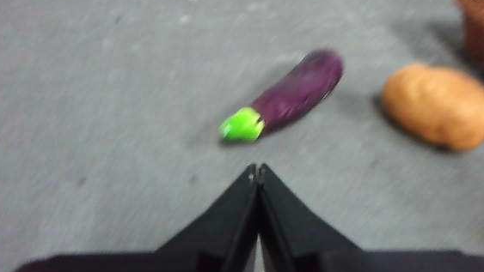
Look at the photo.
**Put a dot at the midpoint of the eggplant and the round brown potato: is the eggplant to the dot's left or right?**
left

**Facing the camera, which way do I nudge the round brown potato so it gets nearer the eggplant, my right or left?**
right

